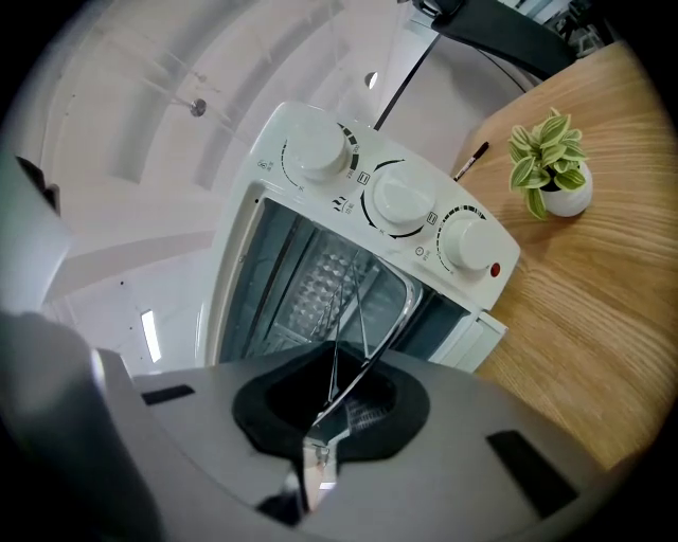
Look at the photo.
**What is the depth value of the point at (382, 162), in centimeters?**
It's roughly 9.4 cm from the lens.

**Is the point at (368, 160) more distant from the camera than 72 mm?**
yes

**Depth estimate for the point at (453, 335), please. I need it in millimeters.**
I'd say 130 mm.

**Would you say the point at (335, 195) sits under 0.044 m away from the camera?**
no

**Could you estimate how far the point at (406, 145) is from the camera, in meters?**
Around 0.351 m.

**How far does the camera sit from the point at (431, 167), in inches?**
3.7 in from the camera.

